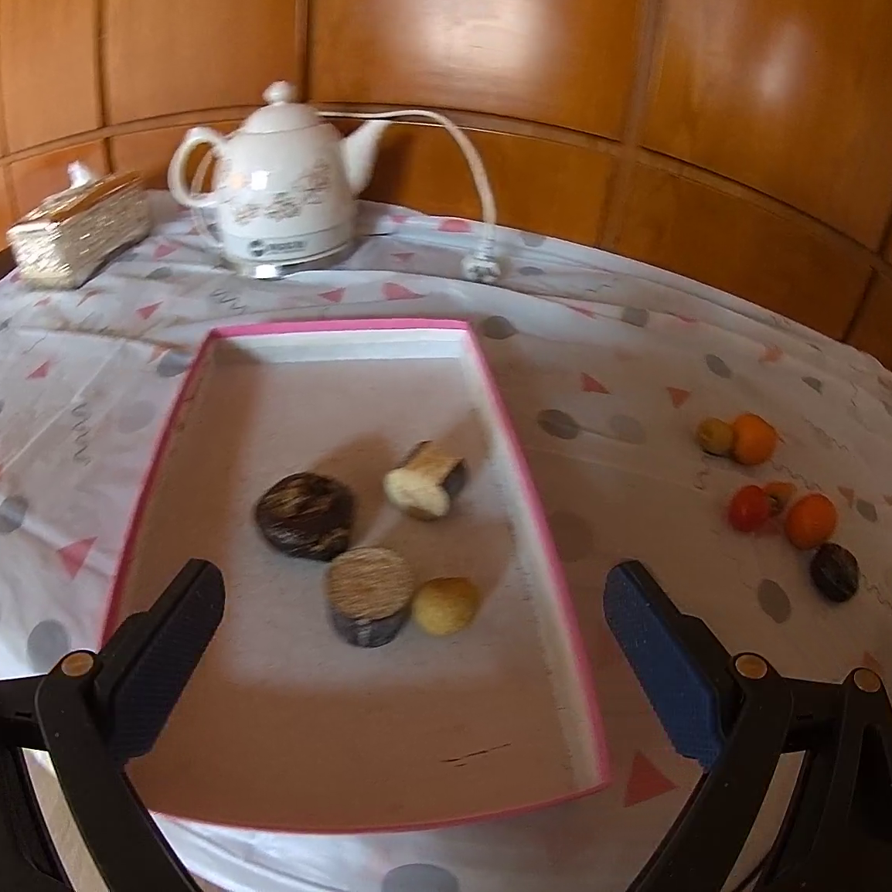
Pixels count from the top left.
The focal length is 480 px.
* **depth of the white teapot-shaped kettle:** 15.4 in.
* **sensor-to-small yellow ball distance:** 7.1 in.
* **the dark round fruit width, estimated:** 1.9 in.
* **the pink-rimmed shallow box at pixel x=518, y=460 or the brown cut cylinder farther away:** The pink-rimmed shallow box.
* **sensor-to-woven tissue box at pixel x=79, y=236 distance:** 16.5 in.
